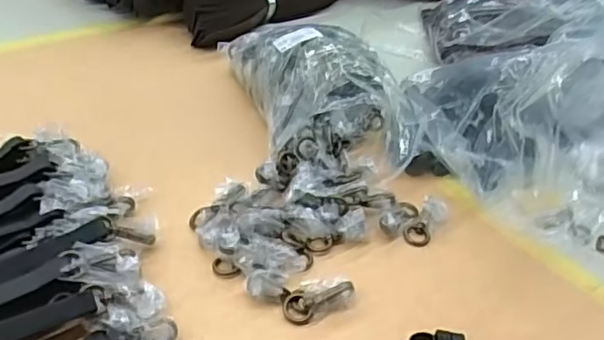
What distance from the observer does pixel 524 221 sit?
559mm

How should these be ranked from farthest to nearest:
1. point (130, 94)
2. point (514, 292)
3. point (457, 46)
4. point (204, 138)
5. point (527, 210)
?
point (457, 46) → point (130, 94) → point (204, 138) → point (527, 210) → point (514, 292)

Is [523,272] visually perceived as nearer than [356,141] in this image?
Yes

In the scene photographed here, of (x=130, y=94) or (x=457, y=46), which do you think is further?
(x=457, y=46)

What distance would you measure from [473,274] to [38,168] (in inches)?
15.20

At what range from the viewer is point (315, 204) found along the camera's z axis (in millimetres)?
530

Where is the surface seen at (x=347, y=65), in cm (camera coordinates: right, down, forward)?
(4.5, -10.5, 58.8)

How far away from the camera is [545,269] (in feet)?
1.693

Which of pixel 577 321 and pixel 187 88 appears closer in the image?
pixel 577 321

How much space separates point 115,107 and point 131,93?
0.035m

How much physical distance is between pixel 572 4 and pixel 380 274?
45.8 centimetres

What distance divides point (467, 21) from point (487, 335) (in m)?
0.484

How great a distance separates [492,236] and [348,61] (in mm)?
220

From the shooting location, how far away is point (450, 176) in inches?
23.78

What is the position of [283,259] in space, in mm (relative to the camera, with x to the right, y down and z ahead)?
(-15, 73, 477)

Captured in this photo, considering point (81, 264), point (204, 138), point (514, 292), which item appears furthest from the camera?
point (204, 138)

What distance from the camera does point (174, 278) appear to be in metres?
0.474

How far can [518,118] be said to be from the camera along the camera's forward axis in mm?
666

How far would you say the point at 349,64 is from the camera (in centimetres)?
58.8

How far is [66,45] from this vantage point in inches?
30.66

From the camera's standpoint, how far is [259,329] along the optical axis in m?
0.439

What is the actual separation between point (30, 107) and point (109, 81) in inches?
3.83

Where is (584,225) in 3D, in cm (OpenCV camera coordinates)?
(27.3, 5.4, 56.9)
